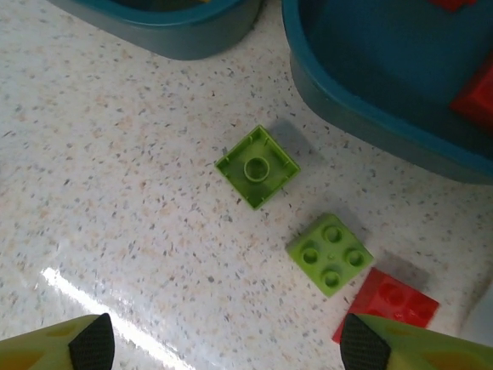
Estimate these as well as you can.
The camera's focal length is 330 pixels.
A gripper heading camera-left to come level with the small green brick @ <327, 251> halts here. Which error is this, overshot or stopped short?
overshot
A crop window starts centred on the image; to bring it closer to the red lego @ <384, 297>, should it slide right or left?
right
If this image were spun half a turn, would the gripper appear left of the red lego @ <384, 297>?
no
